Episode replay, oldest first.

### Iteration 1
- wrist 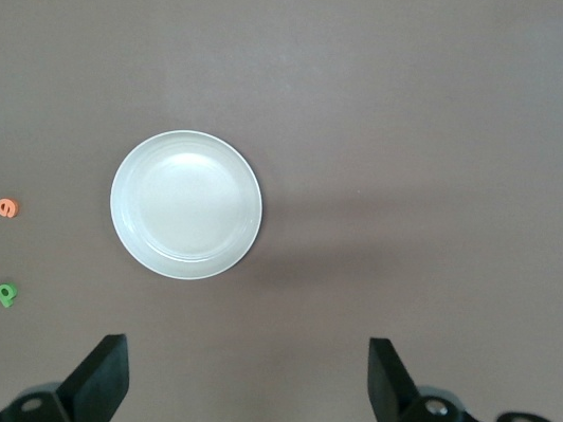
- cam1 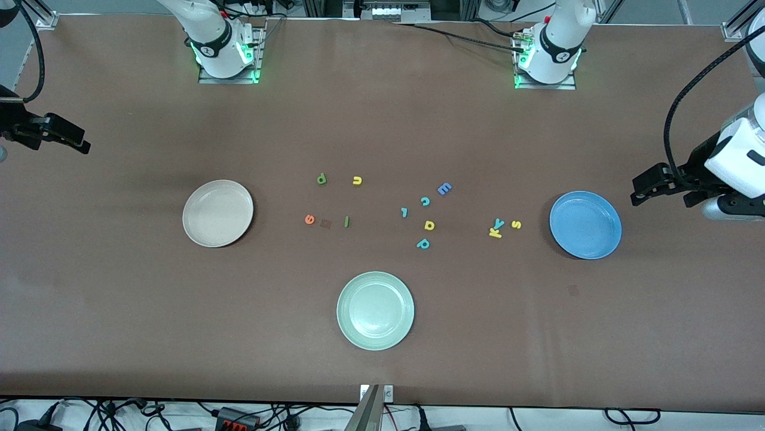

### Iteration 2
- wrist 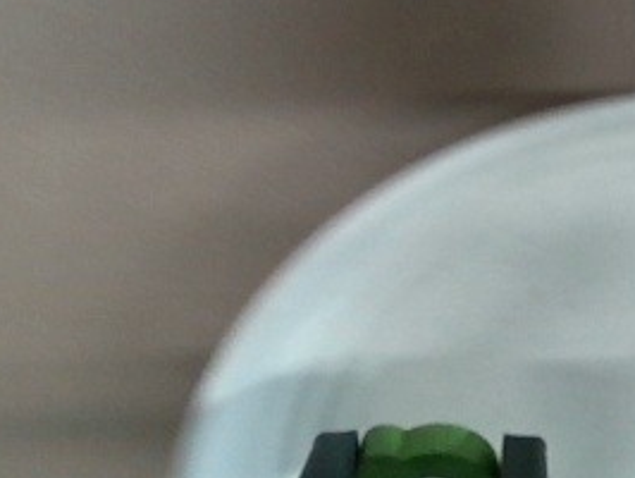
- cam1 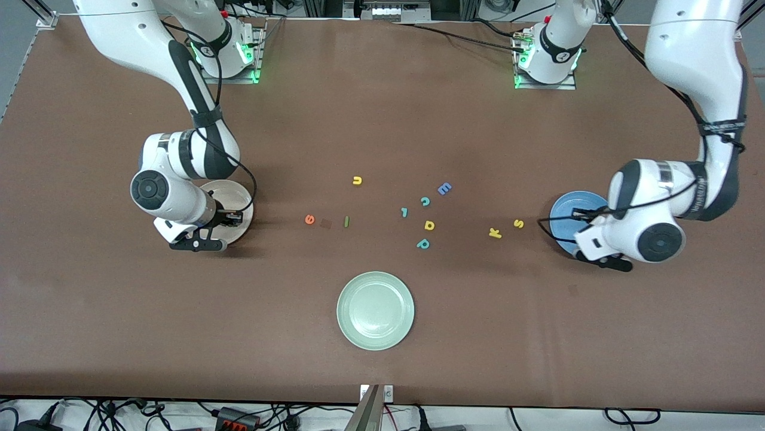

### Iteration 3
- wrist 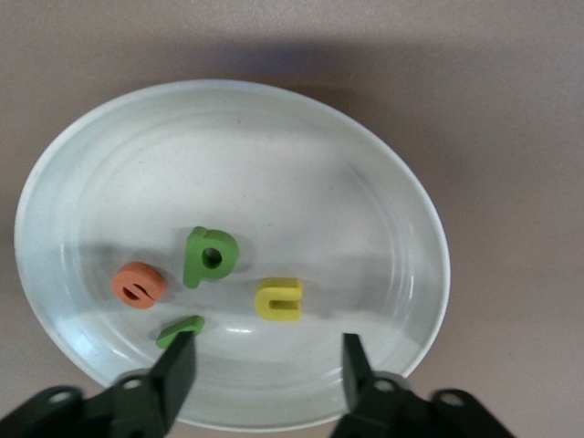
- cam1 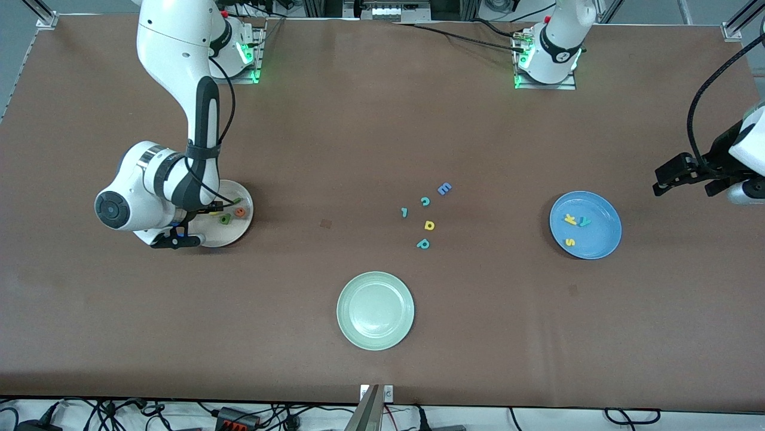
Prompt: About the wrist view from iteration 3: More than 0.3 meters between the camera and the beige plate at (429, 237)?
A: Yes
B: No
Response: B

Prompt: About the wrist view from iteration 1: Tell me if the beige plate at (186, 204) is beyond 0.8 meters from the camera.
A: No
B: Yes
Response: A

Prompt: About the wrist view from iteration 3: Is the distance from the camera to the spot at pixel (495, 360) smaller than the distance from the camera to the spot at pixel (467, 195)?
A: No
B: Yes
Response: A

